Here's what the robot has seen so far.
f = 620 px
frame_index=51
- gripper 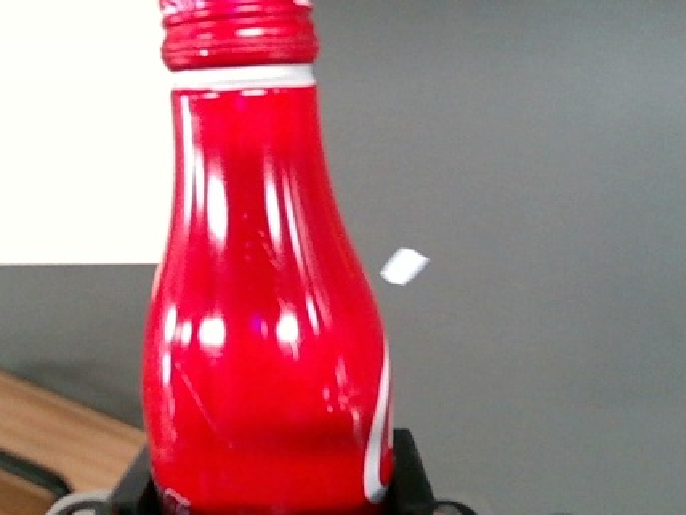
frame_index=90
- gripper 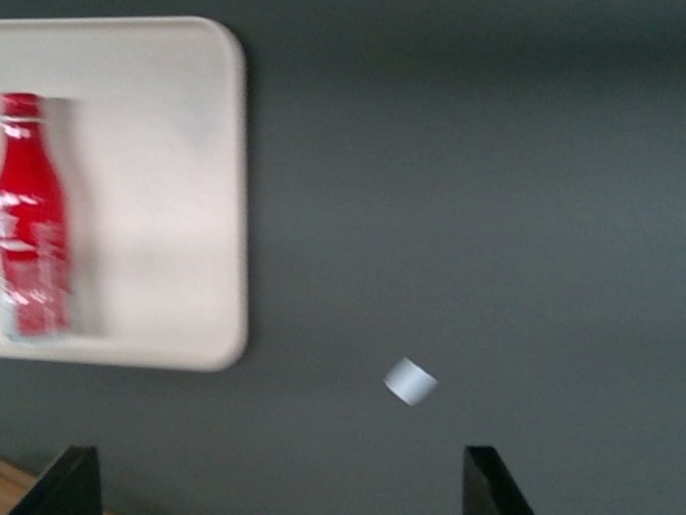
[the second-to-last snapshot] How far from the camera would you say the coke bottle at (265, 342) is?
Estimated at 10.9 cm.

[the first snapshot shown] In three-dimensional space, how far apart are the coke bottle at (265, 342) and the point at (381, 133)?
Roughly 36.2 cm.

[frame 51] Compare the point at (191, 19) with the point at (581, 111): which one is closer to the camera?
The point at (191, 19) is in front.

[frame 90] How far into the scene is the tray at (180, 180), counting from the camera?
The depth is 47.5 cm.

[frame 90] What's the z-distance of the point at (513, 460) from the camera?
Its depth is about 50.5 cm.

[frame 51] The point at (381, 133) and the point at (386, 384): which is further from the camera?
The point at (381, 133) lies farther out.

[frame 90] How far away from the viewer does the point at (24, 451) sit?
The depth is 52.4 cm.

